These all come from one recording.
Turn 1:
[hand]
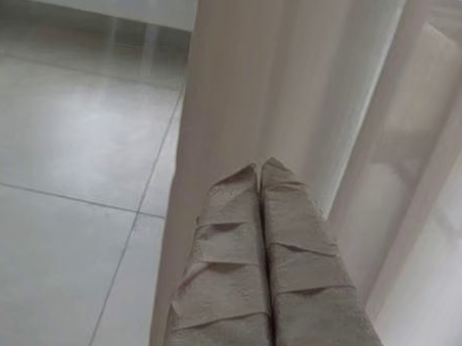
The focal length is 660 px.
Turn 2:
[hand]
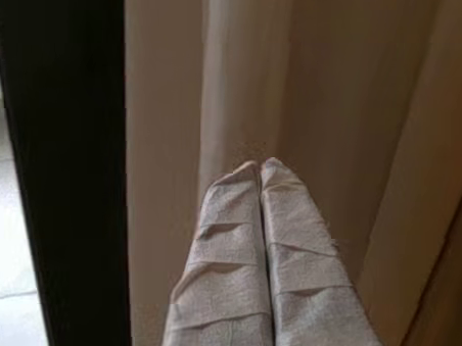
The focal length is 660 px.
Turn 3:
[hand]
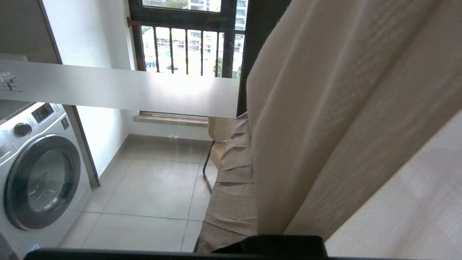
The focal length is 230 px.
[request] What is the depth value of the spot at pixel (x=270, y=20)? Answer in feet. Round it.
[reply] ~1 ft.
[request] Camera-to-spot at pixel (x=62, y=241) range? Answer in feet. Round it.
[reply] ~5 ft.
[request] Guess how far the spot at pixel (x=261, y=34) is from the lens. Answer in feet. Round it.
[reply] ~1 ft.
